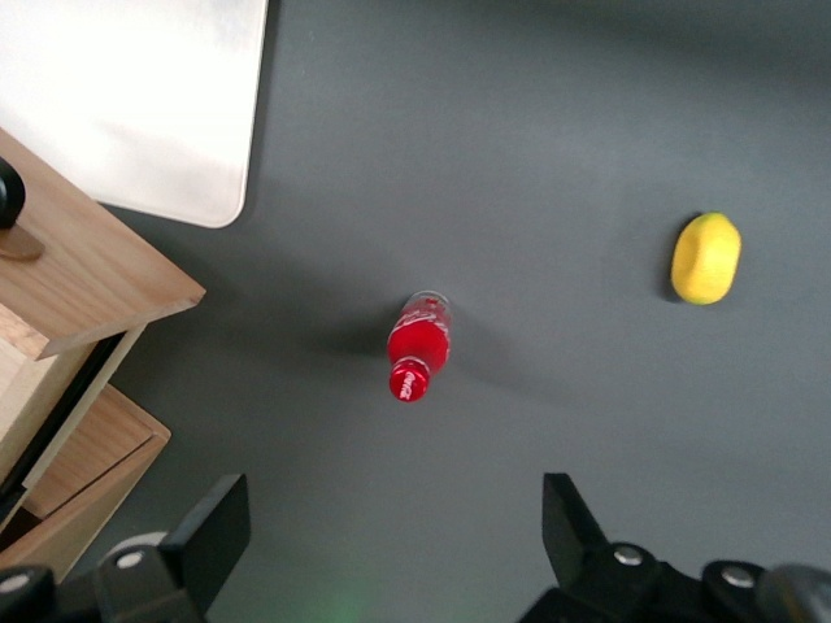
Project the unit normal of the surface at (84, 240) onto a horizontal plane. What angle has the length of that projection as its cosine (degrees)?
6 degrees.

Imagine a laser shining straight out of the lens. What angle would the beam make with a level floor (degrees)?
74 degrees.

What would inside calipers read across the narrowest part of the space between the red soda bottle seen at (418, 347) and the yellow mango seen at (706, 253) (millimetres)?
213 mm.

